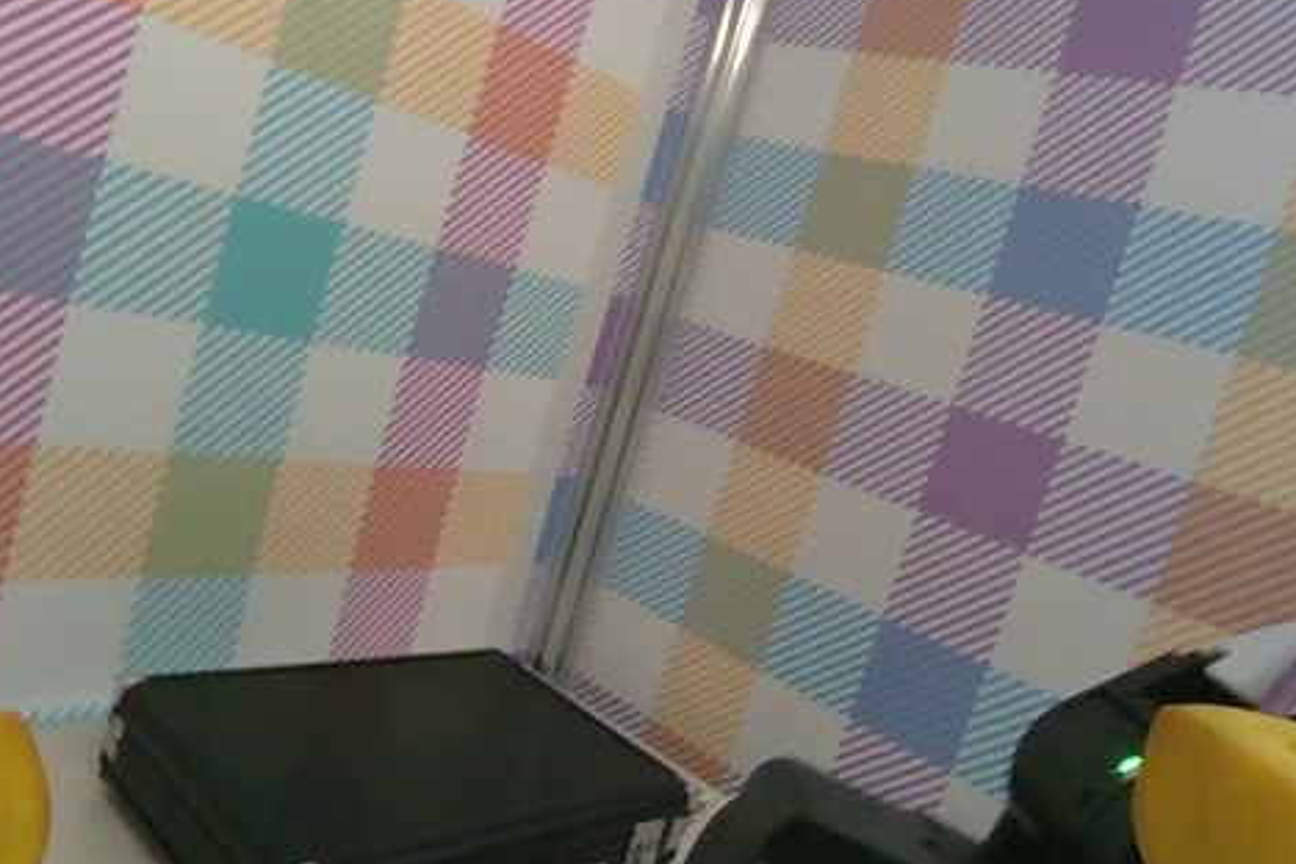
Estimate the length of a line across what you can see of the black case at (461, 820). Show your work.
Physical span ≈ 30.5 cm
Opposite edges: (159, 843), (686, 803)
Span in pixels = √((686 - 159)² + (843 - 803)²) = 529 px
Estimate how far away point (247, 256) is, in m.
0.723
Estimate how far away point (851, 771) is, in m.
0.866
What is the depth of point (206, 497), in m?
0.745
